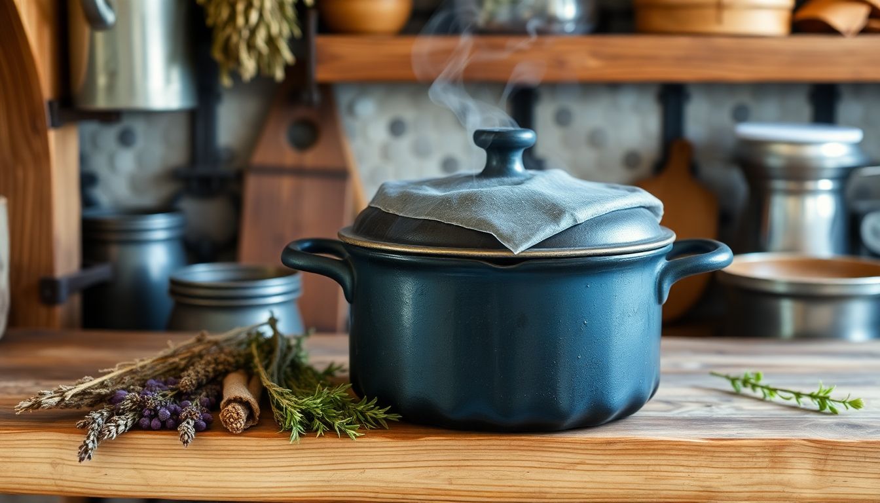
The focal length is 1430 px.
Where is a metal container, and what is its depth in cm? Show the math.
Location: (507, 313)
Edges: (281, 260), (721, 267)
Size in the image = sqrt((721 - 281)^2 + (267 - 260)^2) = 440 px
Physical size: about 32.0 cm
Distance = focal length * physical size / size in the image = 1430 * 32.0 / 440 = 104.0 cm
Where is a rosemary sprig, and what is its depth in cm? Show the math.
Location: (792, 395)
Edges: (711, 373), (862, 407)
Size in the image = sqrt((862 - 711)^2 + (407 - 373)^2) = 155 px
Physical size: about 12.8 cm
Distance = focal length * physical size / size in the image = 1430 * 12.8 / 155 = 118.1 cm
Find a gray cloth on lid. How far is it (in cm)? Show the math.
Location: (512, 204)
Edges: (370, 204), (660, 204)
Size in the image = 660 - 370 = 290 px
Physical size: about 21.2 cm
Distance = focal length * physical size / size in the image = 1430 * 21.2 / 290 = 104.5 cm
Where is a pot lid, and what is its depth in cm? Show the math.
Location: (509, 211)
Edges: (342, 229), (662, 213)
Size in the image = sqrt((662 - 342)^2 + (229 - 213)^2) = 320 px
Physical size: about 23.3 cm
Distance = focal length * physical size / size in the image = 1430 * 23.3 / 320 = 104.1 cm
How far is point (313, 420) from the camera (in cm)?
109.4
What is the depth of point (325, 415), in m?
1.080
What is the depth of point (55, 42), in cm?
151.4
